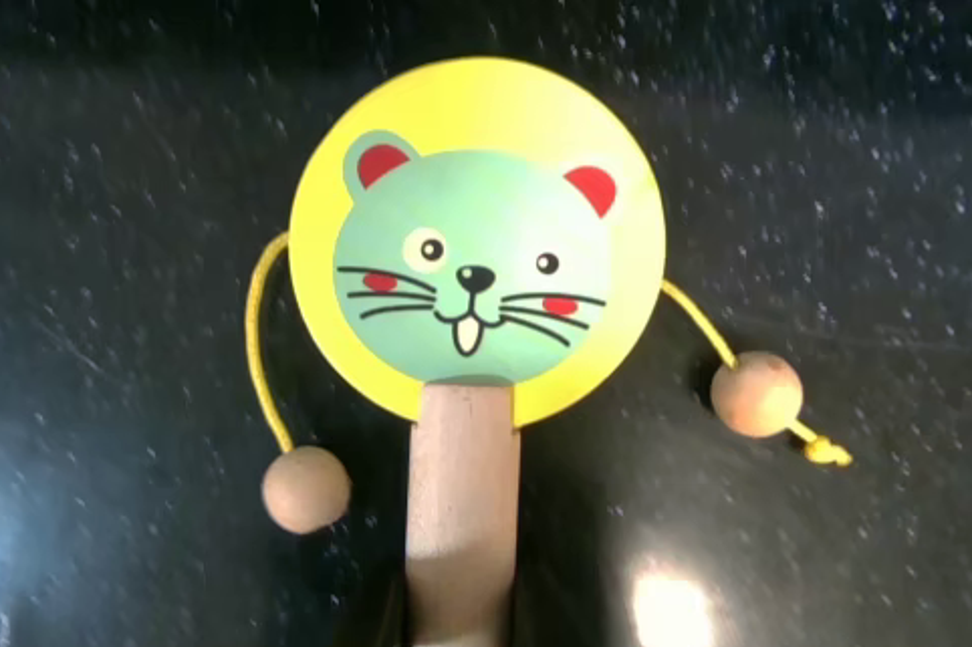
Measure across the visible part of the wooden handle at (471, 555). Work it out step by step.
Physical span ≈ 1.4 cm
Opposite edges: (405, 553), (514, 557)
Span in the image = √((514 - 405)² + (557 - 553)²) = 109 px
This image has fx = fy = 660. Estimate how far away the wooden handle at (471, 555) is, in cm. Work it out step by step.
Distance = focal length × physical span / span in the image = 660 × 1.4 / 109 = 8.5 cm
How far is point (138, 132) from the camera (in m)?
0.10
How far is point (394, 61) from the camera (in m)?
0.10
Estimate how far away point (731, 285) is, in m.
0.10
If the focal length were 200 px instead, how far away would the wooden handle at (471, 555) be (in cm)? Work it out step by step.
Distance = focal length × physical span / span in the image = 200 × 1.4 / 109 = 2.6 cm
